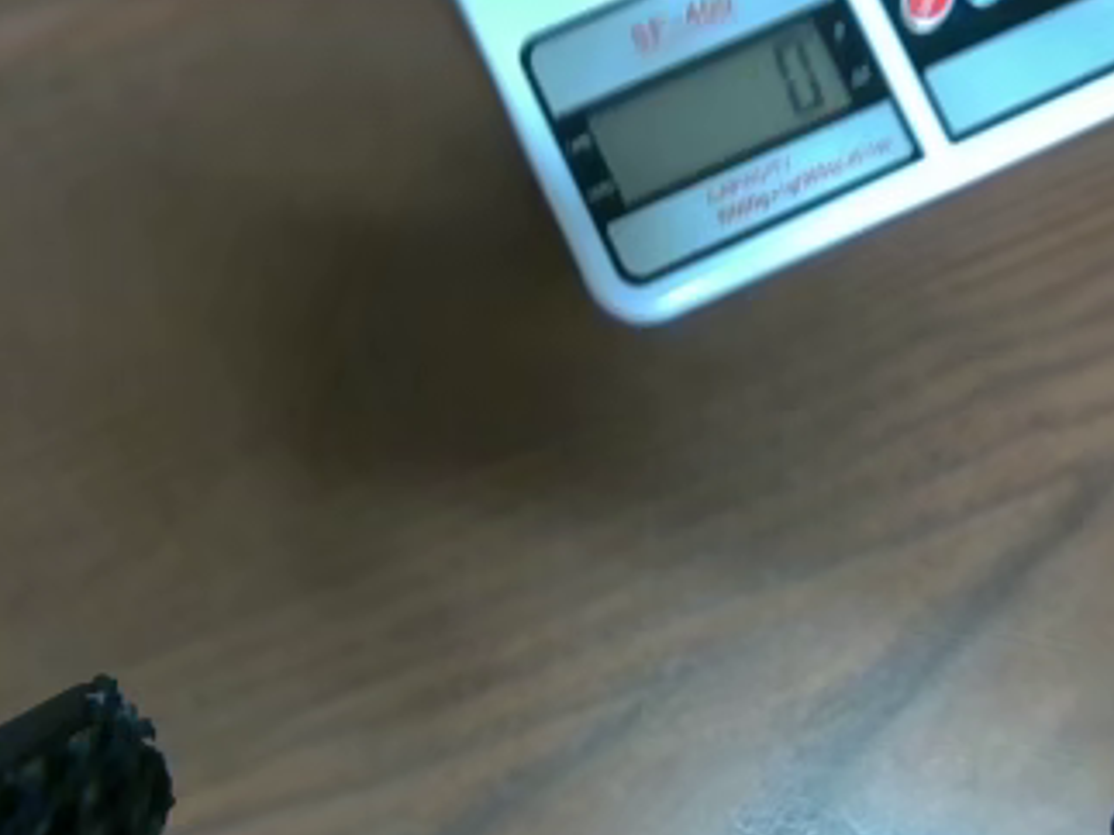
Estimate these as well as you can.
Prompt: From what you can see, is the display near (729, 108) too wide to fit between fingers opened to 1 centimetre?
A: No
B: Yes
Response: B

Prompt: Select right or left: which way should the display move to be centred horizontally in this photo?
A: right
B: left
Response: B

